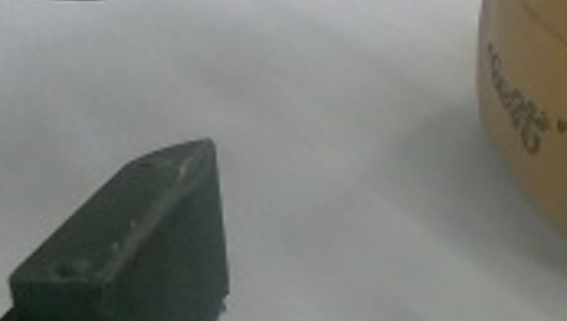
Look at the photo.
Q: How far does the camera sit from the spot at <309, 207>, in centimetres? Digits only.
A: 18.6
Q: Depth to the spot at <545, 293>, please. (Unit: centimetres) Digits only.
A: 15.6
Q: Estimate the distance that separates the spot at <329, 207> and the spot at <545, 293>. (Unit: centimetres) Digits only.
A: 5.9
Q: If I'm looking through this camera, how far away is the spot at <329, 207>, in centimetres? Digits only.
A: 18.5
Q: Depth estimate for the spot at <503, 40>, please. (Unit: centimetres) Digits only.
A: 15.3
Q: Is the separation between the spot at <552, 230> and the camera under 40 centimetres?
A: Yes.
